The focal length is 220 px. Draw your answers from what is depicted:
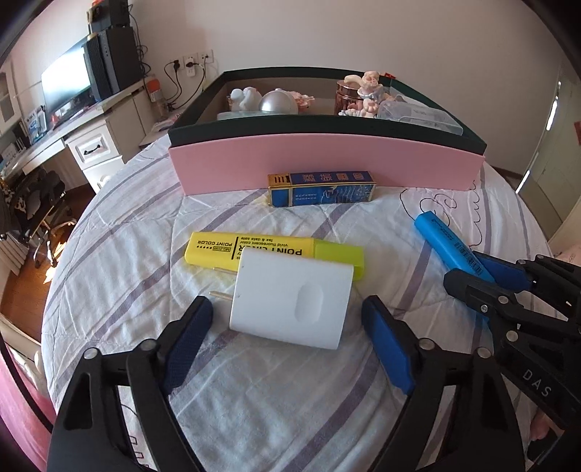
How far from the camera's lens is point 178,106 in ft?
3.44

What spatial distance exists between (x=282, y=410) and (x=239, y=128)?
0.16 metres

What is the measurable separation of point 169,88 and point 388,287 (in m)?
1.43

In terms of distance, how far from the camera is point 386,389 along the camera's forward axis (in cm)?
8.3

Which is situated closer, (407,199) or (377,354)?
(377,354)

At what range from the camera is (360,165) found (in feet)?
0.52

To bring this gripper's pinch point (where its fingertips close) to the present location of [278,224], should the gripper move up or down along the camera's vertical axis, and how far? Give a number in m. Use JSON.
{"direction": "up", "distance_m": 0.044}

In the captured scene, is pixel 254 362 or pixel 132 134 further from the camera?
pixel 132 134

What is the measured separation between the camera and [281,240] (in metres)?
0.12

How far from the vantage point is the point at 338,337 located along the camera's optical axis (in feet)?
0.29

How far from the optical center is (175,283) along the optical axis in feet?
0.40

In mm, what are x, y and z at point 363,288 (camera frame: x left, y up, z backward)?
(-44, -28, -119)

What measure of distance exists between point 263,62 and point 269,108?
113.8cm

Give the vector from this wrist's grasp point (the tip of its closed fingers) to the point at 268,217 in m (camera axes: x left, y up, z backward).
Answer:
(0.011, 0.050, -0.022)

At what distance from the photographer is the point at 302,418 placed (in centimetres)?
7.7

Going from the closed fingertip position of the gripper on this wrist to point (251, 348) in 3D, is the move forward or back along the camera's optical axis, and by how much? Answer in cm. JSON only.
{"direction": "back", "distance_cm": 3.2}

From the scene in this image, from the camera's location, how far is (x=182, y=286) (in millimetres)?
119

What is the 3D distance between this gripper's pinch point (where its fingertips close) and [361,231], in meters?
0.07

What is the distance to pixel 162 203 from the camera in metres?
0.16

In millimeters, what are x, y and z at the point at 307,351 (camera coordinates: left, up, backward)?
(-11, -54, -98)

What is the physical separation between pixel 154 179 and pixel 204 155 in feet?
0.26

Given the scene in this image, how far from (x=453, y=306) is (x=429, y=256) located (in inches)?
1.53

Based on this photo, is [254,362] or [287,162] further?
[287,162]

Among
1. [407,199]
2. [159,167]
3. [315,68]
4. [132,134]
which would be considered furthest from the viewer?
[132,134]

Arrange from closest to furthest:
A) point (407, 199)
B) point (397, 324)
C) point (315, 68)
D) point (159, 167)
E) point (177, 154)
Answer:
point (397, 324) → point (177, 154) → point (407, 199) → point (159, 167) → point (315, 68)

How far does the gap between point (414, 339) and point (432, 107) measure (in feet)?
0.92

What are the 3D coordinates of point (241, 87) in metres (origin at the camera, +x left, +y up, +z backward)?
(0.068, 0.237, -0.288)
